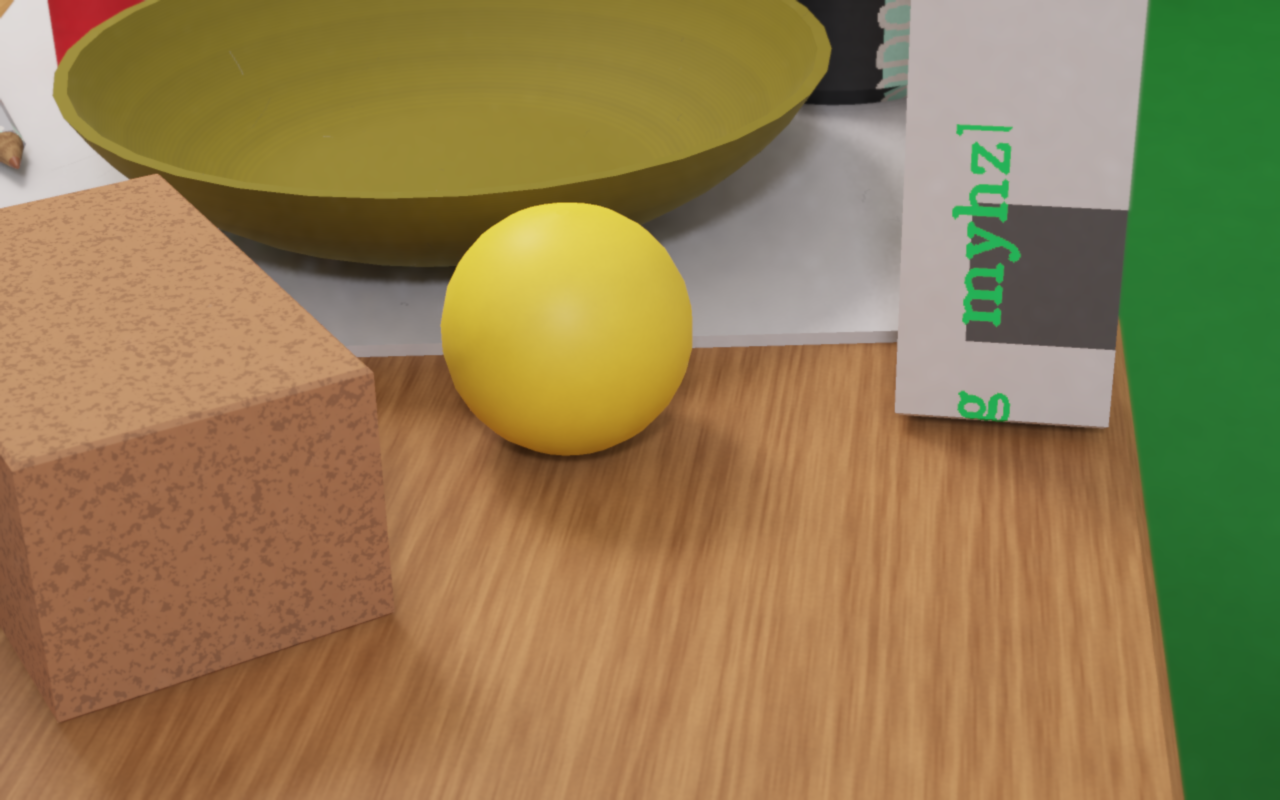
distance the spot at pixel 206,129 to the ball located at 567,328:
17 centimetres
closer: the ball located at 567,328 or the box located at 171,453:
the box
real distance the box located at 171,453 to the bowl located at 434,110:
23 centimetres
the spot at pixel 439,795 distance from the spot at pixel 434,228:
14 centimetres
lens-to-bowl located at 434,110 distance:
52 centimetres
